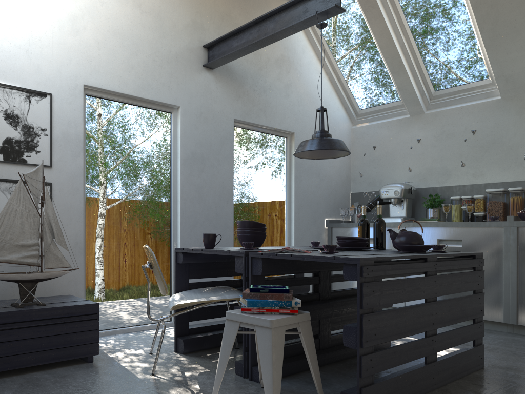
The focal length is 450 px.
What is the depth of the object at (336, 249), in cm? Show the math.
Endpoints: (311, 249), (344, 248)
Physical size ≈ 22.6 cm
Size in the image = √((344 − 311)² + (249 − 248)²) = 33 px
Distance = focal length × physical size / size in the image = 450 × 22.6 / 33 = 308.2 cm
